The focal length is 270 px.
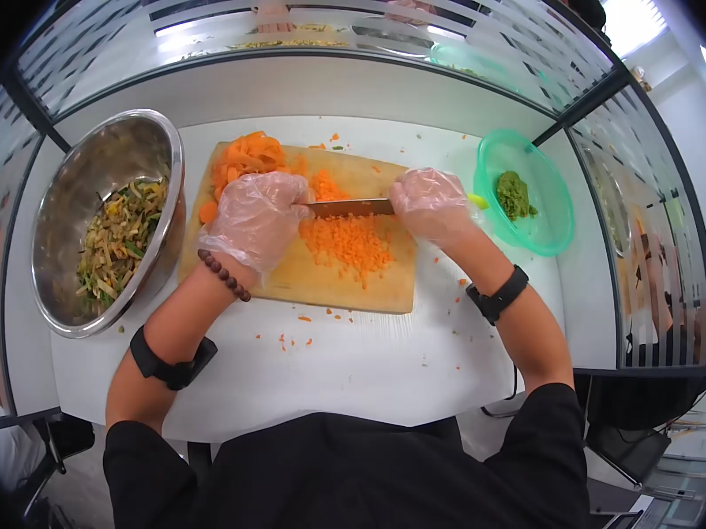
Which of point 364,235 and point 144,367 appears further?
point 364,235

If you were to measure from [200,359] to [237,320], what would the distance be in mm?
73

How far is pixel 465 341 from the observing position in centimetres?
36.8

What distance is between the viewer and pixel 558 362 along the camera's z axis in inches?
9.76

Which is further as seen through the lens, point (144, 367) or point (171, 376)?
point (171, 376)

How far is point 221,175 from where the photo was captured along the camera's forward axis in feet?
0.977

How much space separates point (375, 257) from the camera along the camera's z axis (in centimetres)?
35.0

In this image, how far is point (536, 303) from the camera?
0.267 m

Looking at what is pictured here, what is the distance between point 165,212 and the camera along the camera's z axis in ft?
0.699

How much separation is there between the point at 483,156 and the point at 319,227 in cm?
28.1

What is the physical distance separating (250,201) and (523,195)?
465 mm

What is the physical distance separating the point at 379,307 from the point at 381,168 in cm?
20.2

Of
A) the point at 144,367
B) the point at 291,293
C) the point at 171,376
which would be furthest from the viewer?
the point at 291,293

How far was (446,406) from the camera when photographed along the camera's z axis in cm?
33.9

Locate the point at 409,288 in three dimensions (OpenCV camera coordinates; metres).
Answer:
(0.075, 0.032, 0.354)

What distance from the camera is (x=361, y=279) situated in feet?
1.121

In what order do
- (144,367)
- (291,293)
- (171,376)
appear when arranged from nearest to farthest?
1. (144,367)
2. (171,376)
3. (291,293)

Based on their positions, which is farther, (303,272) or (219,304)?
(303,272)

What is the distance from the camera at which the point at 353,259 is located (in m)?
0.342

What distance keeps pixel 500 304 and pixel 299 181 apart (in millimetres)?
264

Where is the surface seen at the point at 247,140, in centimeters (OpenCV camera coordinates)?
(-14.0, -16.4, 31.2)

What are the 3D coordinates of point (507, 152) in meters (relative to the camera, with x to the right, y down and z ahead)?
(0.290, -0.219, 0.424)

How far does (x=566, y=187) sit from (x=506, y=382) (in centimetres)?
38.6
